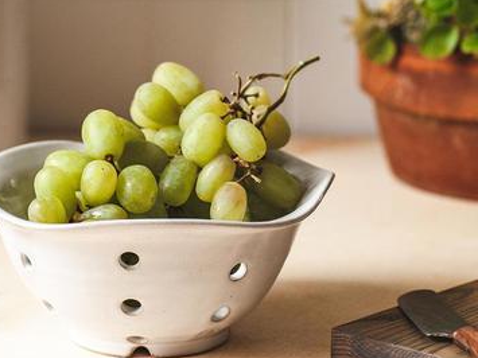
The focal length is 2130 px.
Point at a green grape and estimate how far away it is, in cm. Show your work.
Location: (278, 186)
Endpoints: (256, 172), (299, 199)
Apparent size = √((299 - 256)² + (199 - 172)²) = 51 px
True size ≈ 2.7 cm
Distance from the camera = focal length × true size / apparent size = 2130 × 2.7 / 51 = 112.8 cm
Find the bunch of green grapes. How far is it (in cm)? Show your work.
Location: (175, 158)
Endpoints: (35, 182), (288, 136)
Apparent size = √((288 - 35)² + (182 - 136)²) = 257 px
True size ≈ 13.4 cm
Distance from the camera = focal length × true size / apparent size = 2130 × 13.4 / 257 = 111.1 cm
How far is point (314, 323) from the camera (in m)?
1.19
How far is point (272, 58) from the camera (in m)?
1.64
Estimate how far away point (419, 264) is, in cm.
129.7
